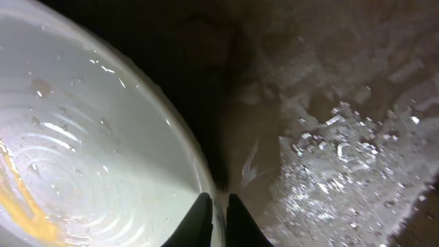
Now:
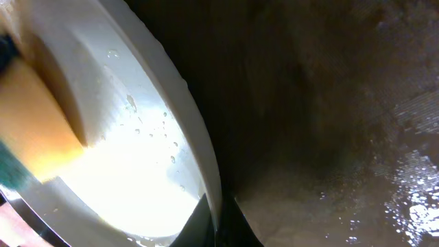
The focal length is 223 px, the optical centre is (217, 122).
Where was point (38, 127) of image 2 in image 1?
out of view
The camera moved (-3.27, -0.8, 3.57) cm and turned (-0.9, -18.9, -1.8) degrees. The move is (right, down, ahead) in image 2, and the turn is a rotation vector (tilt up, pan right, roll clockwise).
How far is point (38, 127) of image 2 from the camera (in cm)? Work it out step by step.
Same point in image 1: out of view, so can't triangulate
Depth ≈ 12.4 cm
